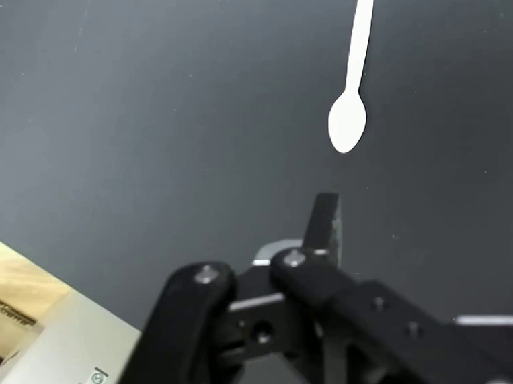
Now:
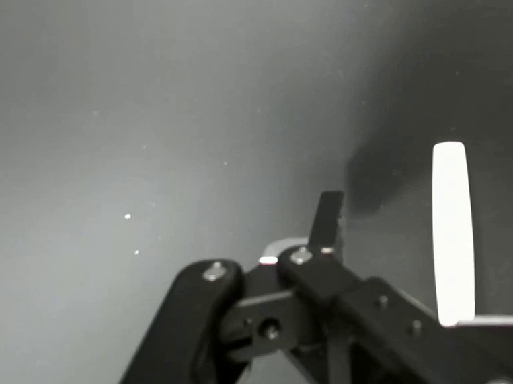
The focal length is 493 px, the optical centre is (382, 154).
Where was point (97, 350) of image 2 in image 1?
[180, 49]
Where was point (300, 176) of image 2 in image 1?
out of view
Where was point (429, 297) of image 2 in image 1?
[345, 54]
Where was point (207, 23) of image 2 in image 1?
out of view
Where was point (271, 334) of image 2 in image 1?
on the gripper
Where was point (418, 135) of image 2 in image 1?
out of view
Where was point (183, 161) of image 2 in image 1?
out of view
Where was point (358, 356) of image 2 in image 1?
on the gripper
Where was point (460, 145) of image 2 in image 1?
out of view
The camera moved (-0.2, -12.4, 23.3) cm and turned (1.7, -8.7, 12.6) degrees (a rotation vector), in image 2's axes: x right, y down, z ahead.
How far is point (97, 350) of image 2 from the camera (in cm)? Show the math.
Match in image 1: (180, 49)
Lens distortion: small
Without the rotation = (180, 49) rotated by (-1.7, 8.7, -12.6) degrees = (248, 105)
Parallax in y = 105 − 350 = -245 px
Pixels from centre = 105 − 154 = -49 px
Depth = (focal length × move down − pixels from centre × move ahead) ÷ parallax = (493 × (-12.4) − (-49) × 23.3) ÷ (-245) = (-6113.2 − (-1141.7)) ÷ (-245) = -4971.5 ÷ (-245) = 20.3 cm
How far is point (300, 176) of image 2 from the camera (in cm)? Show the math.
Match in image 1: out of view, so can't triangulate
Estimated depth ≈ 16.8 cm
